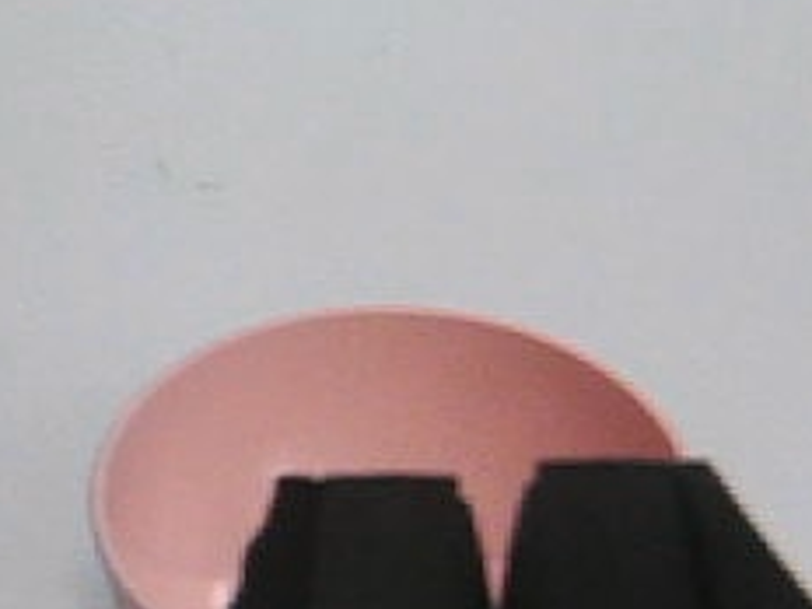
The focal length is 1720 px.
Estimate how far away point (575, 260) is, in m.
0.576
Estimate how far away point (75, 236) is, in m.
0.566
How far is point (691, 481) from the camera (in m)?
0.108
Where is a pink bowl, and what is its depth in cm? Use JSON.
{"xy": [337, 393], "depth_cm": 43.6}
